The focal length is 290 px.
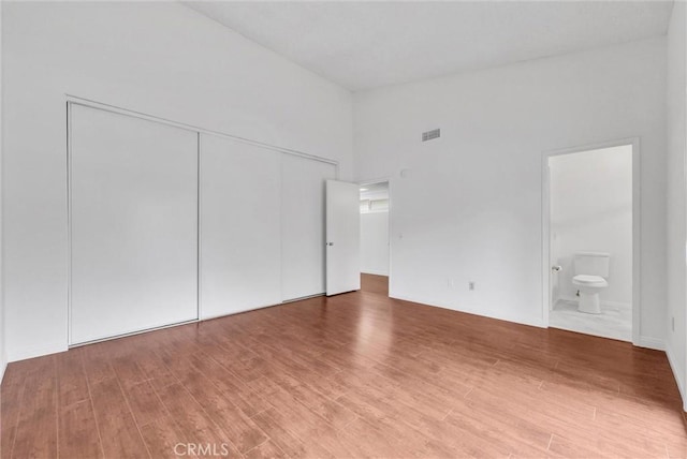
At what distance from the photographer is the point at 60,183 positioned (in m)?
2.80

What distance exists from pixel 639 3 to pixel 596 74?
0.71 metres

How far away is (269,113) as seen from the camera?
14.6ft

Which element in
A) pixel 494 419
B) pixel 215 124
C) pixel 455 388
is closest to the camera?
pixel 494 419

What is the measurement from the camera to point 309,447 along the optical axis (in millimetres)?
1602

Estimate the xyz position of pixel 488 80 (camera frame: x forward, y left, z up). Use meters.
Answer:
(4.09, -2.04, 2.09)

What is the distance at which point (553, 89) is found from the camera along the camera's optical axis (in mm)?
3559

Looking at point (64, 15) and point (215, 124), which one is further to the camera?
point (215, 124)

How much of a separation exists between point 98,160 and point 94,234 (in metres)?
0.77

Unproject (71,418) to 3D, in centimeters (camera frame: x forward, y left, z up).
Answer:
(186, 173, -121)

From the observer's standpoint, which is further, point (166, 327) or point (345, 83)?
point (345, 83)

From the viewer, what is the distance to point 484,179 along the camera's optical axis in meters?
4.09

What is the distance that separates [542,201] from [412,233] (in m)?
1.85

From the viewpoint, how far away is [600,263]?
4383 mm

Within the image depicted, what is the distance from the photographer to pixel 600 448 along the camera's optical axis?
1600 mm

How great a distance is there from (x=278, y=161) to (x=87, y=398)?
349 cm

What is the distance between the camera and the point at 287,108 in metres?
4.67

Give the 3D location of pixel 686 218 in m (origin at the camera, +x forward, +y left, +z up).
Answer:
(2.09, -2.46, 0.08)

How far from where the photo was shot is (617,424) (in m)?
1.80

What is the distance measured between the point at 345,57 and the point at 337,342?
13.1ft

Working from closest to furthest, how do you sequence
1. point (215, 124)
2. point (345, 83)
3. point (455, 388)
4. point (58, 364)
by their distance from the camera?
1. point (455, 388)
2. point (58, 364)
3. point (215, 124)
4. point (345, 83)

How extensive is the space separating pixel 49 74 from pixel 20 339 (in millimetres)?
2476

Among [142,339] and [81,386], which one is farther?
[142,339]
